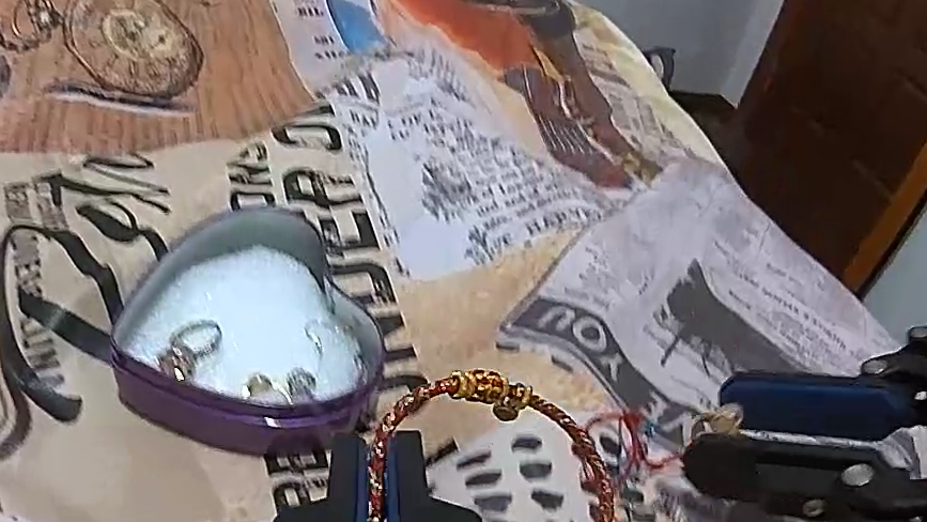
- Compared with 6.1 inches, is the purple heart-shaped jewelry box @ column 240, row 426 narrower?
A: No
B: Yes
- B: Yes
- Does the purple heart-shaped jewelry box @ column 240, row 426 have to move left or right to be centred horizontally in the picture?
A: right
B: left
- A: right
